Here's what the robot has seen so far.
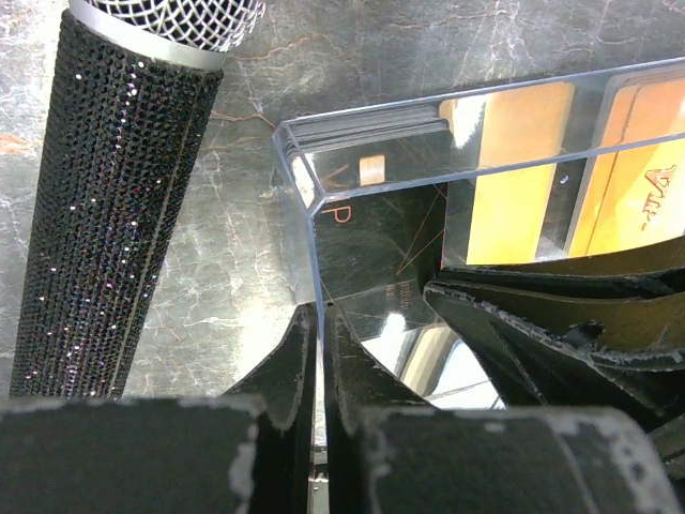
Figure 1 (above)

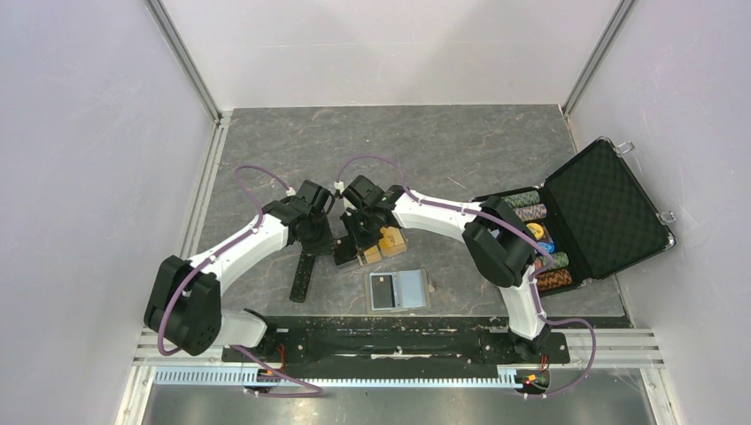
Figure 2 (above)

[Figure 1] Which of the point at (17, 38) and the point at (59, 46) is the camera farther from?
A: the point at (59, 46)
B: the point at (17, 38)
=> B: the point at (17, 38)
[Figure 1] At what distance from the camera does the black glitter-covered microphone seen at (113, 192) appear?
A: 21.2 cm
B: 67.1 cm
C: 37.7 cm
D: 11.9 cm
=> D: 11.9 cm
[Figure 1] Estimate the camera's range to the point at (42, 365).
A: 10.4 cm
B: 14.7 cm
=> B: 14.7 cm
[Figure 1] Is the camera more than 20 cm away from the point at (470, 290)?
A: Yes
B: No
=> B: No
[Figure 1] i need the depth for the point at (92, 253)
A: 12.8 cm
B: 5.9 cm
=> A: 12.8 cm
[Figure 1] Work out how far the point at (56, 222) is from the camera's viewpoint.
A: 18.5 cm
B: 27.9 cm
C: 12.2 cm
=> C: 12.2 cm
